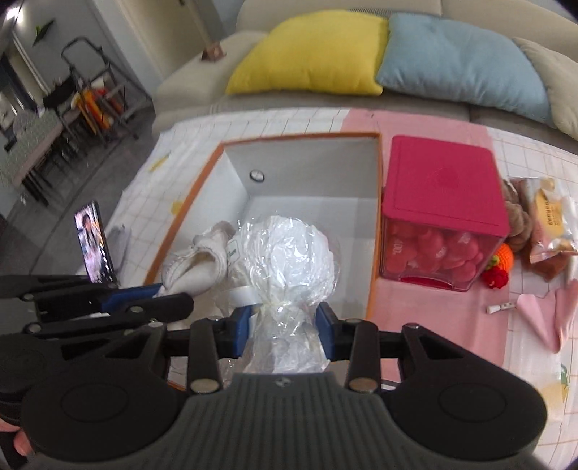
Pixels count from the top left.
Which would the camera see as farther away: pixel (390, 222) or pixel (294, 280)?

Pixel (390, 222)

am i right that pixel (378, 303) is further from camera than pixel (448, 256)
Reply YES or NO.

YES

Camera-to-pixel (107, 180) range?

1738 mm

